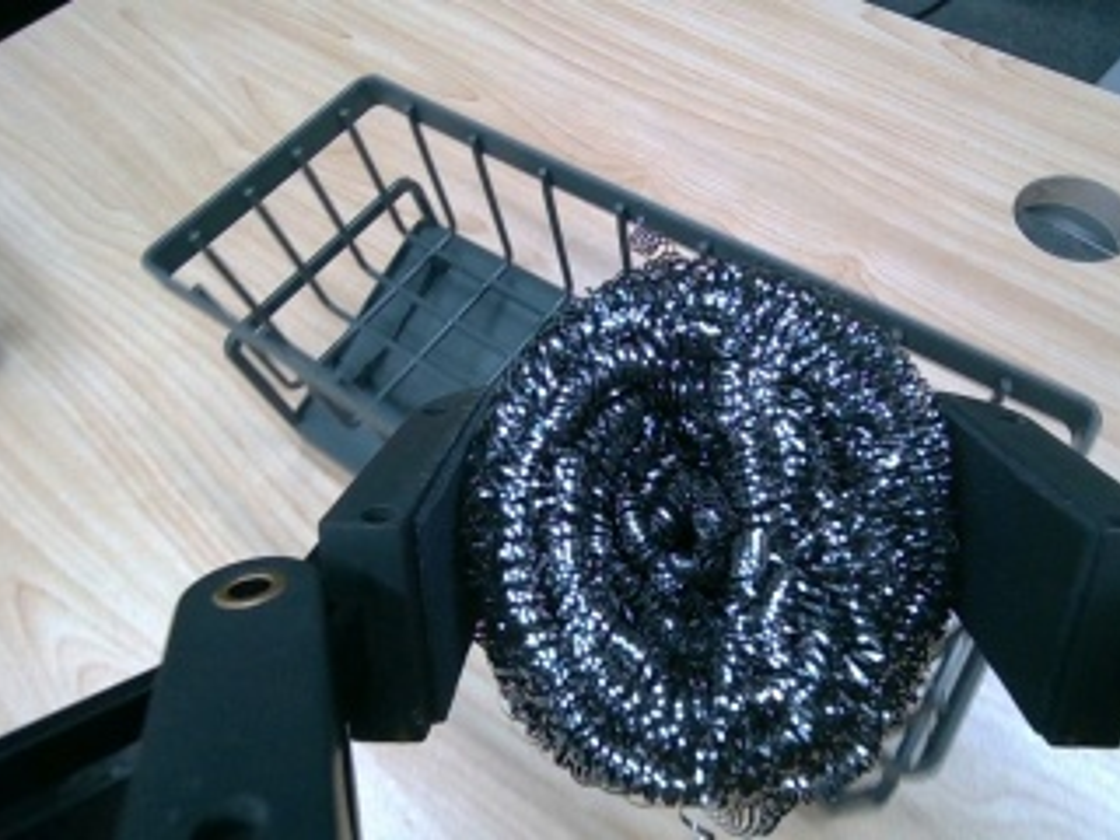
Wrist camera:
Measured across, the round steel-wool scourer comes to 2.1 inches.
The distance from the camera to the round steel-wool scourer is 3.3 inches.
